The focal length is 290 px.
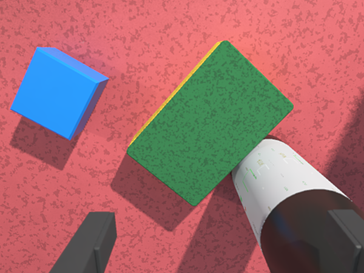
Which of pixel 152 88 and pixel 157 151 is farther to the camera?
pixel 152 88

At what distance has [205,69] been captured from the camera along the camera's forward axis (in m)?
0.183

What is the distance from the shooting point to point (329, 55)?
0.705ft

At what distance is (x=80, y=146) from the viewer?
0.233m

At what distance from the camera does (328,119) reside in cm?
22.9

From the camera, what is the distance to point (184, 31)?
8.25 inches

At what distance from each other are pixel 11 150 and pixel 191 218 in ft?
0.516

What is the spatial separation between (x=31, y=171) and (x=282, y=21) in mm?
226

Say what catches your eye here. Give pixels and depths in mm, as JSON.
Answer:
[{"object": "block", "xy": [58, 92], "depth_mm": 192}, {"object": "bottle", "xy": [291, 211], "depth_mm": 130}, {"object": "sponge", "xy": [209, 123], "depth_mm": 193}]

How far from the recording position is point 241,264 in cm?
26.6

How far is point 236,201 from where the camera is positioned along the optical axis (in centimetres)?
24.8

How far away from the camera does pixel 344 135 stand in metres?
0.233

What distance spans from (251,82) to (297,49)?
58 mm

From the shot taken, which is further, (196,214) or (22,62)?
(196,214)

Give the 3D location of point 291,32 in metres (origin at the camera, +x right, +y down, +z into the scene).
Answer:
(0.079, -0.076, 0.210)

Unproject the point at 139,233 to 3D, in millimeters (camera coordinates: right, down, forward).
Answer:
(-37, 85, 256)

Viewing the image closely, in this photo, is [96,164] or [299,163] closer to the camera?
[299,163]

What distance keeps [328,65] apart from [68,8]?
0.635 ft
